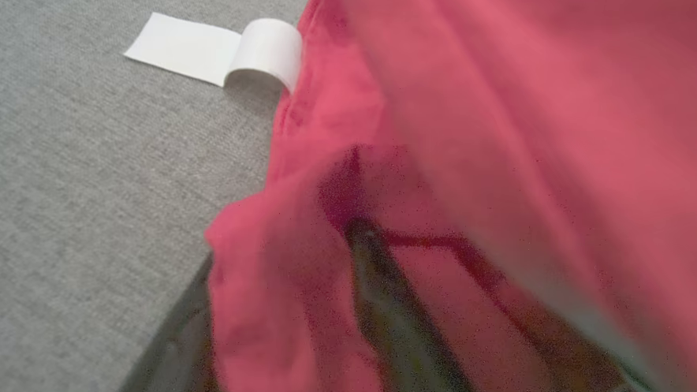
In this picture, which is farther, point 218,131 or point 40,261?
point 218,131

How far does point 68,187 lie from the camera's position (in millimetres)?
88

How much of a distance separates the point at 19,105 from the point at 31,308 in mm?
59

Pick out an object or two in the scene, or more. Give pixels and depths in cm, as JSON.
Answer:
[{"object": "label", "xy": [204, 50], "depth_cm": 12.7}]

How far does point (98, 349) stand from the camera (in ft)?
0.24

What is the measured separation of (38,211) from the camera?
8.3cm

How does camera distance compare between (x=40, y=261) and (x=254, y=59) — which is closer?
(x=40, y=261)

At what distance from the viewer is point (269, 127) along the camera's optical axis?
11.7 centimetres

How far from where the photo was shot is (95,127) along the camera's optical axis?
0.323ft

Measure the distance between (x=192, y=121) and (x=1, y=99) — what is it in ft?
0.17

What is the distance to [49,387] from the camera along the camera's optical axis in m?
0.07

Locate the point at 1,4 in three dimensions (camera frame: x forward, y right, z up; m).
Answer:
(0.113, -0.116, 0.065)

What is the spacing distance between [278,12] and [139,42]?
2.25 inches

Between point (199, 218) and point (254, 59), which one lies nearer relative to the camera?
point (199, 218)

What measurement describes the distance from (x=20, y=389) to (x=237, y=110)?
0.286 ft

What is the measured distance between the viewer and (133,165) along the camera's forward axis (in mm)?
96

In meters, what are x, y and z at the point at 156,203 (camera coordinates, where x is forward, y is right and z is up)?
(0.092, -0.048, -0.002)

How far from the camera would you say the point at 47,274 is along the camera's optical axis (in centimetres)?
7.7
